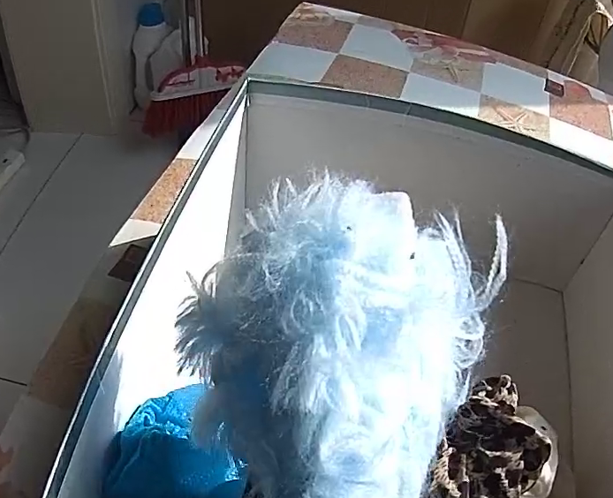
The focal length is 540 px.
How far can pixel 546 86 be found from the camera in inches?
19.09

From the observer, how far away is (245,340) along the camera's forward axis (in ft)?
0.346

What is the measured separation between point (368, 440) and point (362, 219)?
0.043 m

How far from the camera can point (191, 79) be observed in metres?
1.125

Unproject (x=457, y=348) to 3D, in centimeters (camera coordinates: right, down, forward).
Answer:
(3.1, 2.0, 10.7)

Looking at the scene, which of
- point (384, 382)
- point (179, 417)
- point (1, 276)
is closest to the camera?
point (384, 382)

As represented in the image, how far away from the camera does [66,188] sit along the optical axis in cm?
113.8

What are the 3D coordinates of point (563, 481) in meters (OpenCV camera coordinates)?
(0.114, 0.099, 0.205)

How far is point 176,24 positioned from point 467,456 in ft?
4.268

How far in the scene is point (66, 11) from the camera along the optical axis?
40.56 inches

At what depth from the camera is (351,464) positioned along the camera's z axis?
90 millimetres

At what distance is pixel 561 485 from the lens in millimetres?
202

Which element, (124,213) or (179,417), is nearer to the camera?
(179,417)

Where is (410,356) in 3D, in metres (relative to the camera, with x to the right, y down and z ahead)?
(0.019, 0.020, 0.099)

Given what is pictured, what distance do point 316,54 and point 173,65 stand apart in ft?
2.791

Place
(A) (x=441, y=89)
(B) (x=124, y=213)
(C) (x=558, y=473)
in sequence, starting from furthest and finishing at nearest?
(B) (x=124, y=213) > (A) (x=441, y=89) > (C) (x=558, y=473)

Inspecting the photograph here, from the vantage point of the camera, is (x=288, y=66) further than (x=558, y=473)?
Yes

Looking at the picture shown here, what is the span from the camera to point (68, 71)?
3.771 feet

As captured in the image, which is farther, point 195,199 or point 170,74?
point 170,74

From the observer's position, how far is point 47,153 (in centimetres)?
121.5

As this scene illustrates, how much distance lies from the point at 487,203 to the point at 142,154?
1.075 m

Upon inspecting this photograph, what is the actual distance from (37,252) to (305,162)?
0.908m

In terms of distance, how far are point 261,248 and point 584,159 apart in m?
0.209
